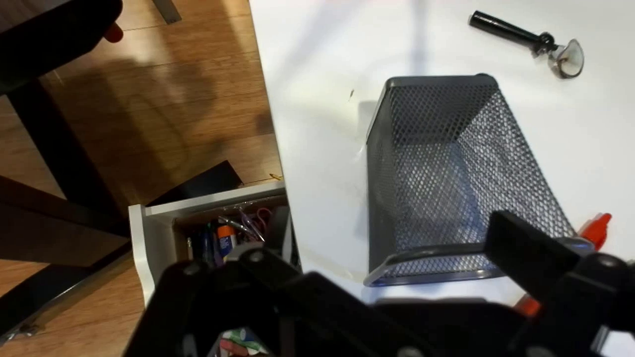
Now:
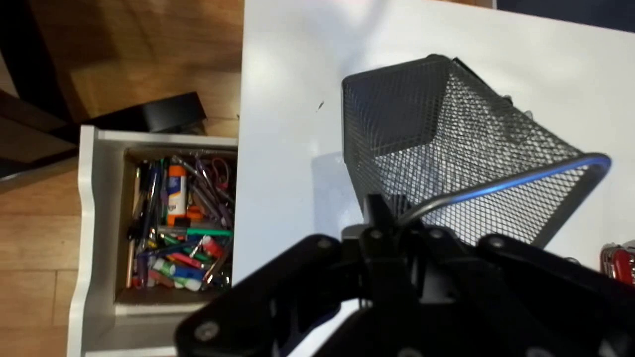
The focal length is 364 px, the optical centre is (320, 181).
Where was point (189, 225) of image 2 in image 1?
hidden
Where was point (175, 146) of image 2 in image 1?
[218, 204]
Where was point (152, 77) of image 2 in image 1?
[185, 161]
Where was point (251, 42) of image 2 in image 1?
[267, 52]
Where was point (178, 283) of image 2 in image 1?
[252, 350]
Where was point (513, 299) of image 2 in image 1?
on the gripper
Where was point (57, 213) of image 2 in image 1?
[124, 314]
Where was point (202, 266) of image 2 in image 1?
hidden
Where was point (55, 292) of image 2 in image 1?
out of view
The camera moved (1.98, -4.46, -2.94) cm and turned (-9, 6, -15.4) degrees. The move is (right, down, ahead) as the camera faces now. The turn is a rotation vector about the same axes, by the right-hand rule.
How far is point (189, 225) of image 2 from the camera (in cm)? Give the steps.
Same point in image 1: hidden, so can't triangulate
Estimated depth ≈ 61.4 cm
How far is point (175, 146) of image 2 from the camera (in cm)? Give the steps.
Same point in image 1: (218, 204)
Lens distortion: small
Without the rotation = (218, 204) rotated by (9, -6, 15.4) degrees = (180, 113)
Parallax in y = 113 − 146 = -33 px
Pixels from centre = 113 − 181 = -68 px
Depth = (focal length × move down − pixels from centre × move ahead) / parallax = (364 × (-4.46) − (-68) × (-2.94)) / (-33) = (-1623.44 − 199.92) / (-33) = -1823.36 / (-33) = 55.3 cm
